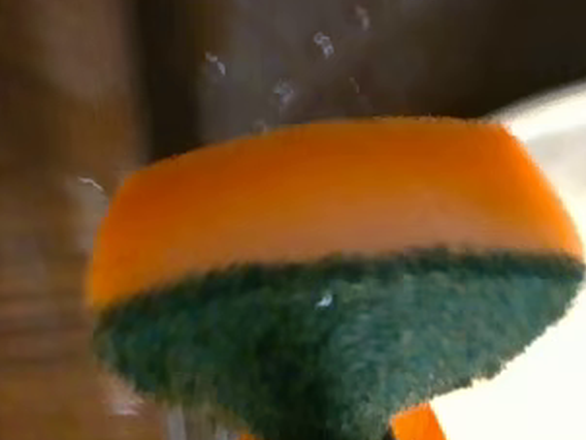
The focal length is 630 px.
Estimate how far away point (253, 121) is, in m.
0.16
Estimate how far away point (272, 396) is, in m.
0.07
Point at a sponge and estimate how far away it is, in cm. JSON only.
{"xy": [338, 260], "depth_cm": 6.2}
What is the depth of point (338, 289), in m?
0.06
